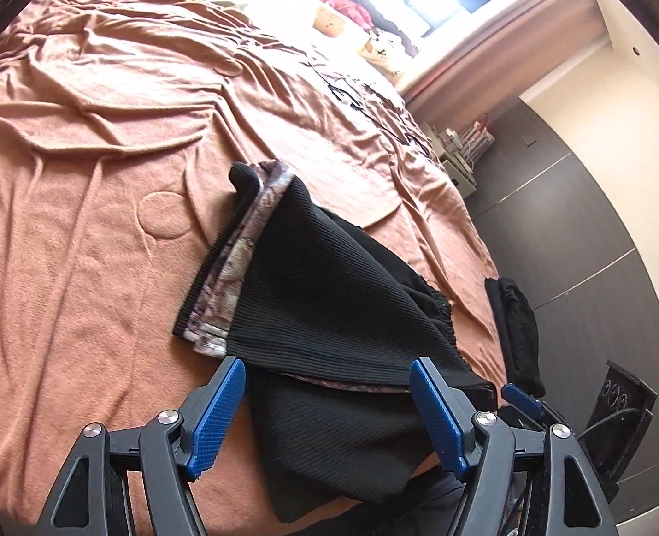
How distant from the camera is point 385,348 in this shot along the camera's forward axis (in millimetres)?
230

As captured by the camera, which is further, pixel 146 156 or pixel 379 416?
pixel 146 156

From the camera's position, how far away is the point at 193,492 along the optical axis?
0.116 meters

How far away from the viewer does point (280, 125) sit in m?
0.412

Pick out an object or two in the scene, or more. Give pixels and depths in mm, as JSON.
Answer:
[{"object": "brown bedspread", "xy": [92, 241], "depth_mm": 155}]

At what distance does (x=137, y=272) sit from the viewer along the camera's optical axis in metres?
0.172

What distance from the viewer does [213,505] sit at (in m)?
0.118

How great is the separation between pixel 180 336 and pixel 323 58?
0.983 m

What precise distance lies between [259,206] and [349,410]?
0.159 metres

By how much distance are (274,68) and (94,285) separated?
0.518m

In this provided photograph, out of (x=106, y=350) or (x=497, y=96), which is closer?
(x=106, y=350)

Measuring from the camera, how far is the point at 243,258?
18.5 centimetres

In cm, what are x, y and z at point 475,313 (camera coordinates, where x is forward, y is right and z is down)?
(50.9, 29.3, 8.7)

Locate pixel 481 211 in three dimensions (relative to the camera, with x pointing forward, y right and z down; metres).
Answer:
(1.608, 0.972, -0.375)

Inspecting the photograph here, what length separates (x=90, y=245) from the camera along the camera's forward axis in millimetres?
153

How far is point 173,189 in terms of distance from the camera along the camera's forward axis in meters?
0.225

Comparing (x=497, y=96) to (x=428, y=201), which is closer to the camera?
(x=428, y=201)

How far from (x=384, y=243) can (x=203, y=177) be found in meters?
0.262
